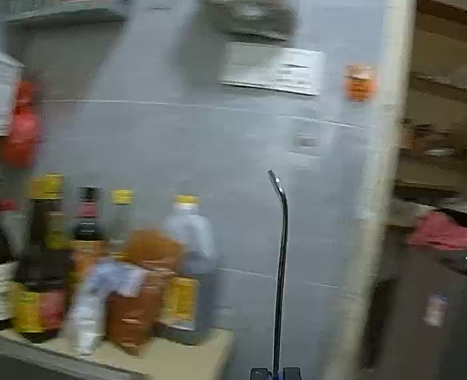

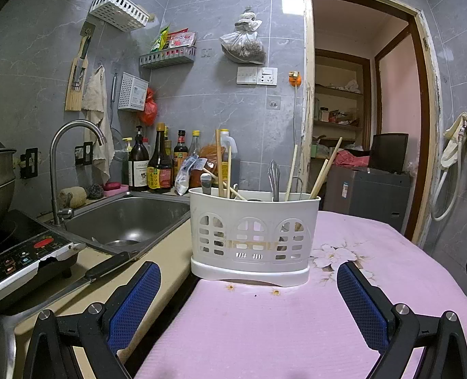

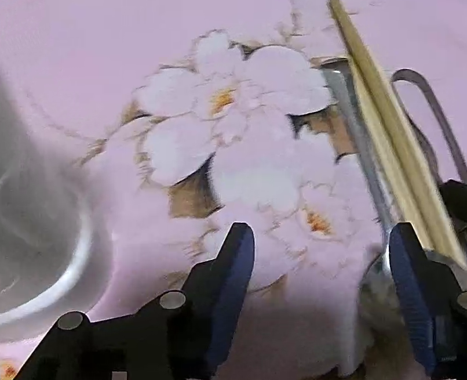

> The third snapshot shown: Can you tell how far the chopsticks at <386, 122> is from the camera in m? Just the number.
0.166
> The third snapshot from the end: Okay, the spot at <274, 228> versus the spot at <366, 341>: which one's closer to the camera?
spot at <274, 228>
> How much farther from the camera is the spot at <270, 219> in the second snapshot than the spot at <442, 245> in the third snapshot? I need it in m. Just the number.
0.127
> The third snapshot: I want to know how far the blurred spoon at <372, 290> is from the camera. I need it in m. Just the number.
0.126
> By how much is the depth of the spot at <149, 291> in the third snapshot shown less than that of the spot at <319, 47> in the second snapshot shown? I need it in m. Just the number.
1.590
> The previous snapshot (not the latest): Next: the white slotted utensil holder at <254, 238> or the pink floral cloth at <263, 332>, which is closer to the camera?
pink floral cloth
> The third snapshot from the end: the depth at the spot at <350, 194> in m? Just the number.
0.729
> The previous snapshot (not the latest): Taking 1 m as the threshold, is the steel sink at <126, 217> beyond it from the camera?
no
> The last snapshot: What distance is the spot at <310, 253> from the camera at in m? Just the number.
0.132
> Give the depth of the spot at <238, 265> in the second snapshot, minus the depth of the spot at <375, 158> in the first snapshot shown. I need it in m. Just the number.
-0.444
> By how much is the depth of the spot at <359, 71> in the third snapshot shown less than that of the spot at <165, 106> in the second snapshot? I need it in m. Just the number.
0.734
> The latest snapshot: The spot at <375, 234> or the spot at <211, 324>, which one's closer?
spot at <211, 324>
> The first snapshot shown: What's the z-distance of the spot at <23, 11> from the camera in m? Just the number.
0.697
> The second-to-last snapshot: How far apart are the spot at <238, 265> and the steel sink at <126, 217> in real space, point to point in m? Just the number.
0.574
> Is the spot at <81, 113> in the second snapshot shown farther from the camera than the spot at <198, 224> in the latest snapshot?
yes
